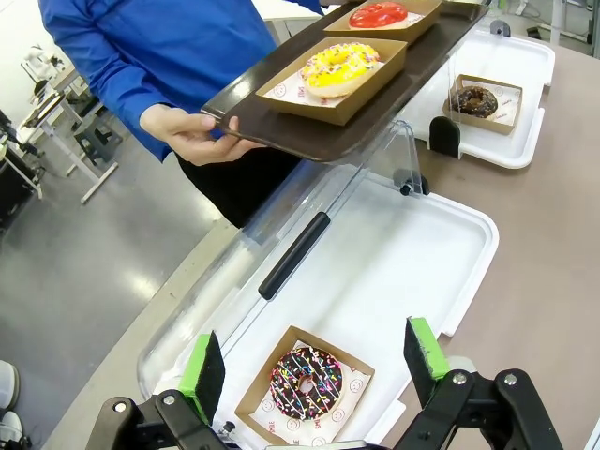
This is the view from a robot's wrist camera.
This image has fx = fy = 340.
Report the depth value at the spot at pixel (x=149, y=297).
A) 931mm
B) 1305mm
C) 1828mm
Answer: C
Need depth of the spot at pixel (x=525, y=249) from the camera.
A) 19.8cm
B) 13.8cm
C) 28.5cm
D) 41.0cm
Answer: D
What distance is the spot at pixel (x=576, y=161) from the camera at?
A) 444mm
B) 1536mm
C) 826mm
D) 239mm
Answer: A
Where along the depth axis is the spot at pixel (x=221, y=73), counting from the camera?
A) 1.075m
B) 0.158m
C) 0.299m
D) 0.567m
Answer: D
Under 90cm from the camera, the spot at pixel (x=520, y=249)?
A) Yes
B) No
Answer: A
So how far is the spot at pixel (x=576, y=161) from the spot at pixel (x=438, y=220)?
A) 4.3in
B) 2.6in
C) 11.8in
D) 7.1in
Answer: C
